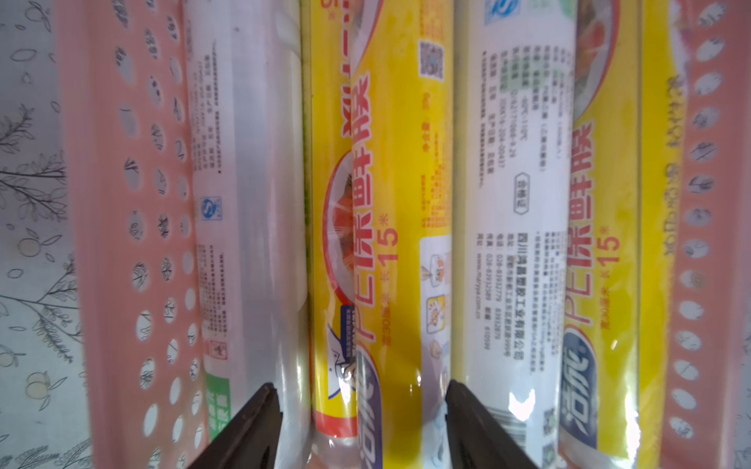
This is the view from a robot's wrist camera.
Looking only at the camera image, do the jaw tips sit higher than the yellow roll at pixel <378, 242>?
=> no
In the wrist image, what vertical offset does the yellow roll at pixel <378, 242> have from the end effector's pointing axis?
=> up 4.6 centimeters
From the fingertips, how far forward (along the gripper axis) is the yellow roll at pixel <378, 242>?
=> ~2.1 centimeters
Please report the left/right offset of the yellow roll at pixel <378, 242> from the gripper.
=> right 0.4 centimeters
